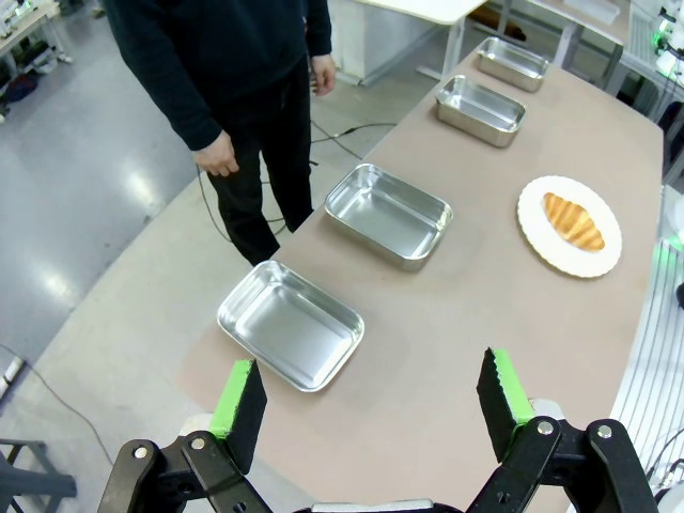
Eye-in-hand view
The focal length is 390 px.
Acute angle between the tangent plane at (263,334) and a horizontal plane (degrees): 0
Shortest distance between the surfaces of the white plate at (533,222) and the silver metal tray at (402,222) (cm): 13.7
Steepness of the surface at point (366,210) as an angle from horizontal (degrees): 3
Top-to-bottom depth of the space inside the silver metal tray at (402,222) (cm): 5.2
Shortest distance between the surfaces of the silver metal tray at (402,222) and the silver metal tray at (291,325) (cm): 9.9
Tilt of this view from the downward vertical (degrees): 30
